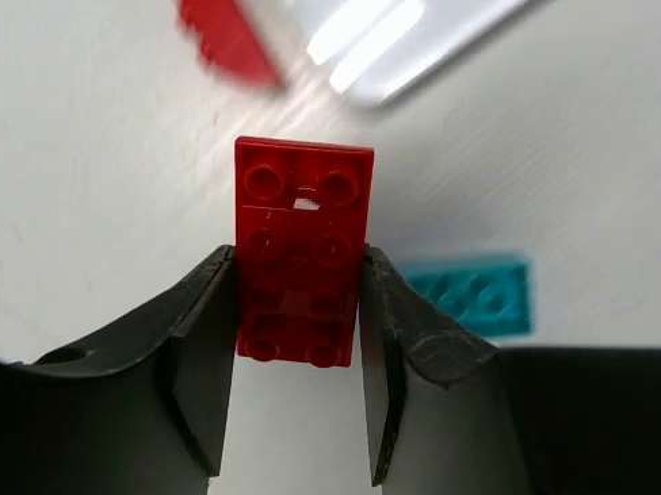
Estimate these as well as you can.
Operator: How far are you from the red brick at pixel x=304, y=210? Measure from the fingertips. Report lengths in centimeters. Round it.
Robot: 3cm
